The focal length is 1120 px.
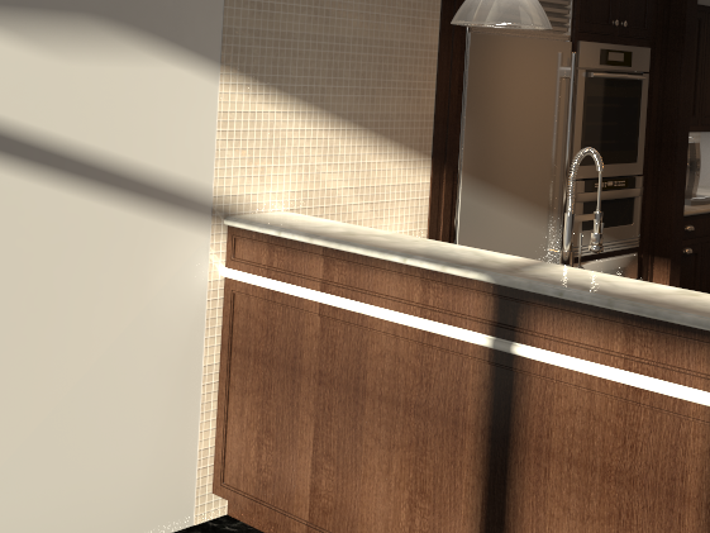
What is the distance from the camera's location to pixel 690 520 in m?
2.98

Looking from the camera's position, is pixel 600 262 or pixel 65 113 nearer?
pixel 65 113

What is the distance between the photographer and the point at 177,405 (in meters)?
3.98

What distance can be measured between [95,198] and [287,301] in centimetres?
74

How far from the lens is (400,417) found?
11.7 ft

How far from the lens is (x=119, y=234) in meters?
3.65

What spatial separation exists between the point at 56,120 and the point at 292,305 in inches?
39.8

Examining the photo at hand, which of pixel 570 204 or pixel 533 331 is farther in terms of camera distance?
pixel 570 204

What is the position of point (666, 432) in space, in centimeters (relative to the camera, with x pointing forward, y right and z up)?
(299, 79, -41)

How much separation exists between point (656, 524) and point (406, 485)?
2.67ft

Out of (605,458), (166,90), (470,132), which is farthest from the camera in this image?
(470,132)

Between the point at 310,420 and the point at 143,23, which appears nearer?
the point at 143,23

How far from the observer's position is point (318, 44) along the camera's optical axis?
165 inches

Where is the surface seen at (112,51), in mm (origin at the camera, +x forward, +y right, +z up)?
(3483, -776, 680)

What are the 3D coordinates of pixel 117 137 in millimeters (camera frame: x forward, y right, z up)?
(3563, -768, 411)

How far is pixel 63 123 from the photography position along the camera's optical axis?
3.40 m

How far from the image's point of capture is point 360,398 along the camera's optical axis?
3670 millimetres

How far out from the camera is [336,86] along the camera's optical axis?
430cm

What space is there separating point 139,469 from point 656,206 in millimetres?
3687

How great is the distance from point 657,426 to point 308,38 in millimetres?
1933

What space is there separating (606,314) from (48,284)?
167 centimetres

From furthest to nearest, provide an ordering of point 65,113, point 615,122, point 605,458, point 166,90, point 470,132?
point 615,122, point 470,132, point 166,90, point 65,113, point 605,458

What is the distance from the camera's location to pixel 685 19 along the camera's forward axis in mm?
6241
